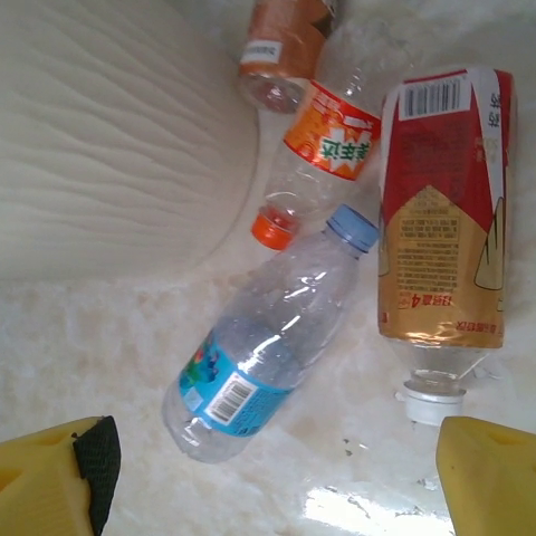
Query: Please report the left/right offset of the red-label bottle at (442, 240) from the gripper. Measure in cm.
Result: right: 8.1 centimeters
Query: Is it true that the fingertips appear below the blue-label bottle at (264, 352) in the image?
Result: yes
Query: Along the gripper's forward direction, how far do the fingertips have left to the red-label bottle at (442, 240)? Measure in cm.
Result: 12.9 centimeters
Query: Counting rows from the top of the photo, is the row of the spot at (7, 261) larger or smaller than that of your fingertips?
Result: smaller
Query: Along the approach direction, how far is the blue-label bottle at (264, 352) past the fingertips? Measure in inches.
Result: 6.2 inches
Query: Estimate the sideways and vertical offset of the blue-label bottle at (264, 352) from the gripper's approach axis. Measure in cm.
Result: left: 0.7 centimeters, down: 9.2 centimeters
